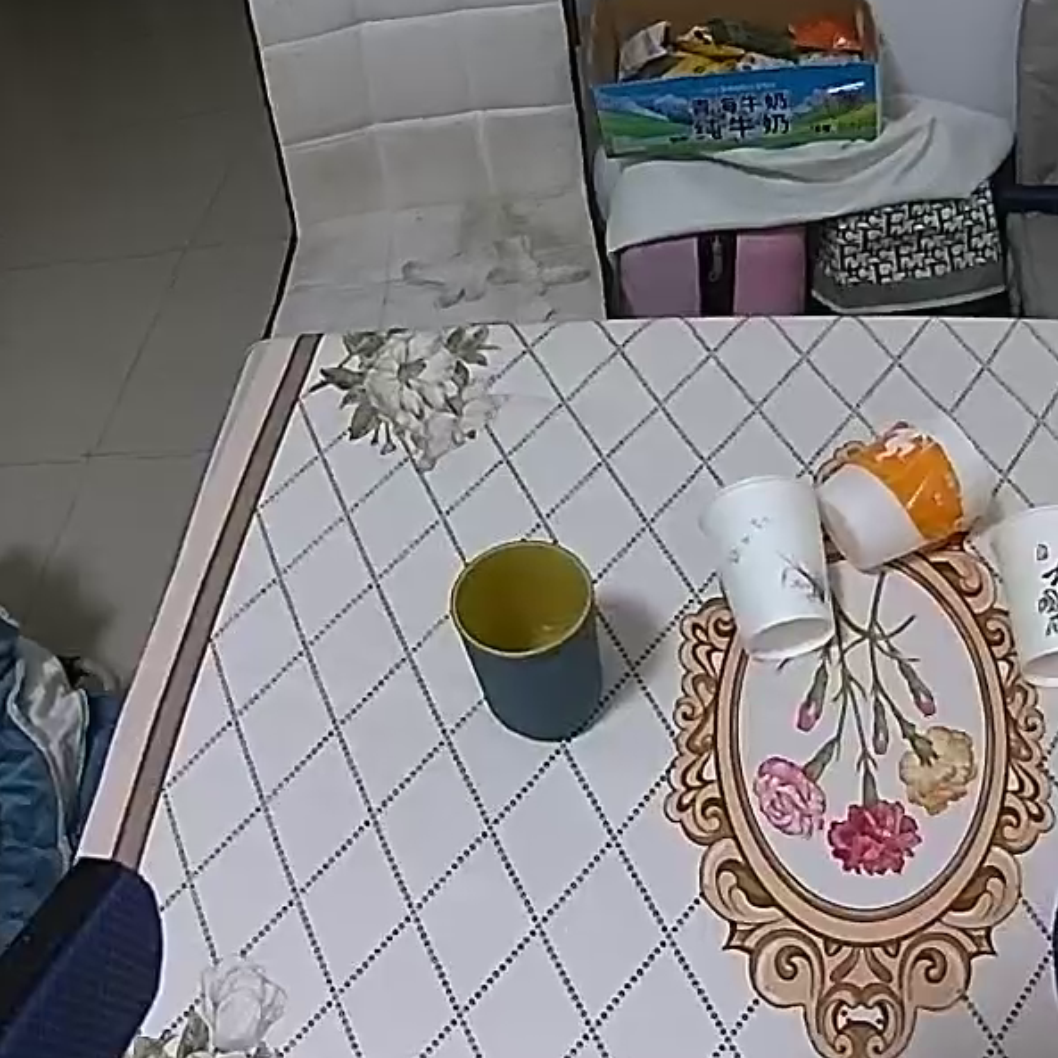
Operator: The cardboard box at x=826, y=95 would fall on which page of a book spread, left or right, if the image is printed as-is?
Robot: Right.
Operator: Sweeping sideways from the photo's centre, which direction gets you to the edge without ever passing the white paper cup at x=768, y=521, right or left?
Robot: Left.
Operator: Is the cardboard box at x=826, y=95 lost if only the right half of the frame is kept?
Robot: No.
